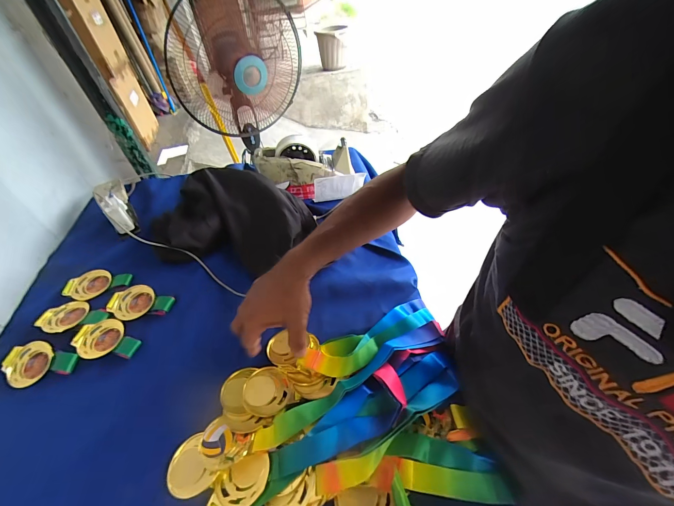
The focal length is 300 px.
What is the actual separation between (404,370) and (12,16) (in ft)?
3.238

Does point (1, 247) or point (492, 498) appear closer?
point (492, 498)

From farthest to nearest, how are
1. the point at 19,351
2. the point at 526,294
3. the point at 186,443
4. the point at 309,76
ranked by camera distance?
the point at 309,76 > the point at 19,351 > the point at 186,443 > the point at 526,294

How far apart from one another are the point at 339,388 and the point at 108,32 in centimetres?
216.3

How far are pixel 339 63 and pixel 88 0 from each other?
4.746 ft

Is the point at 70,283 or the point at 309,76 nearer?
the point at 70,283

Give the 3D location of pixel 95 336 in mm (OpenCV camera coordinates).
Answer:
(-372, 128, 460)

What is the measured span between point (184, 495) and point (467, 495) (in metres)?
0.296

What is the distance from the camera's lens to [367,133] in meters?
2.610

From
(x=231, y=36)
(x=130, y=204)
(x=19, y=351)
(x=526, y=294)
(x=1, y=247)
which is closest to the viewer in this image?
(x=526, y=294)

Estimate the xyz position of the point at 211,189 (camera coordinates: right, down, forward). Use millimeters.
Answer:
(-242, -124, 578)

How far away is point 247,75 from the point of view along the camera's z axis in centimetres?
84.3

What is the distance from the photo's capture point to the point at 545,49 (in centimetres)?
19.9

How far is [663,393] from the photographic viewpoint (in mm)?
181

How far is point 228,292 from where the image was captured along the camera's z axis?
50.7 cm

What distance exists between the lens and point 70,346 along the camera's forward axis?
17.67 inches

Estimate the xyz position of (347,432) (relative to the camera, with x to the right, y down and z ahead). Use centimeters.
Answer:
(1.2, 19.8, 33.0)

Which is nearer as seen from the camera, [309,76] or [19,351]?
[19,351]

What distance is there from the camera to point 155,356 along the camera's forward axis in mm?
450

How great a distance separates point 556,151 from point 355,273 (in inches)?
13.96

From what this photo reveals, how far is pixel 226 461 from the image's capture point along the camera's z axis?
0.335m

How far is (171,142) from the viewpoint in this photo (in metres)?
1.926

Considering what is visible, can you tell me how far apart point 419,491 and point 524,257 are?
25.8 cm
